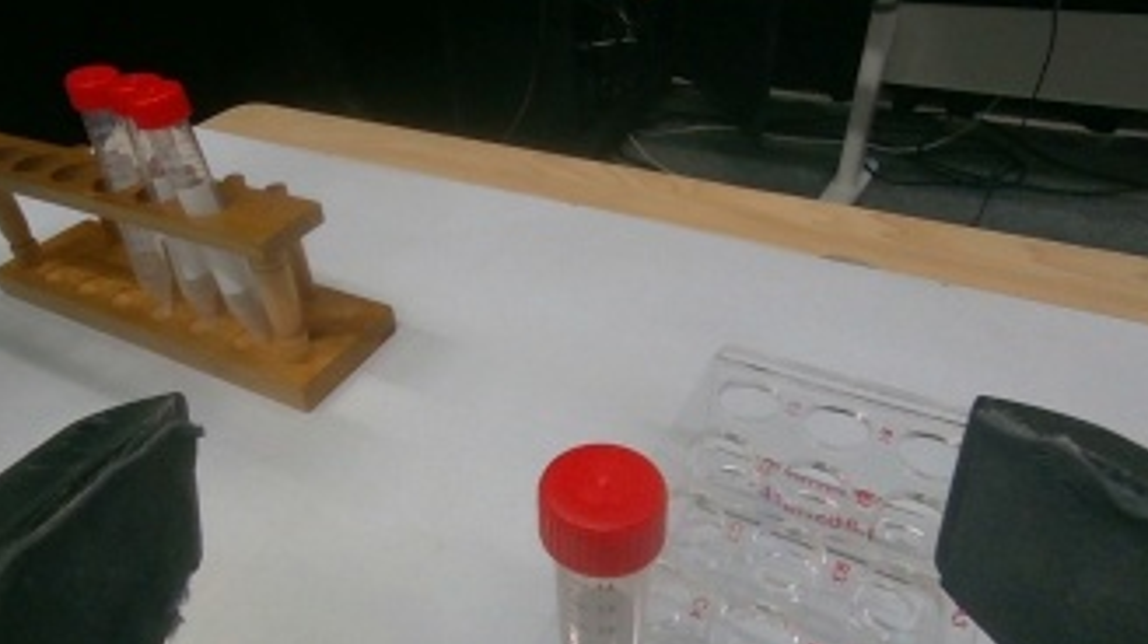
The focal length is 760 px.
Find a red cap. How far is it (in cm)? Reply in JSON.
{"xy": [600, 491], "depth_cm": 12.1}
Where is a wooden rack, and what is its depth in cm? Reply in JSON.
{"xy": [71, 274], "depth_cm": 42.1}
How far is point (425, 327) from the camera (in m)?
0.376
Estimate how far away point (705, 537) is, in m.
0.184
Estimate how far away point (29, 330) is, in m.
0.407
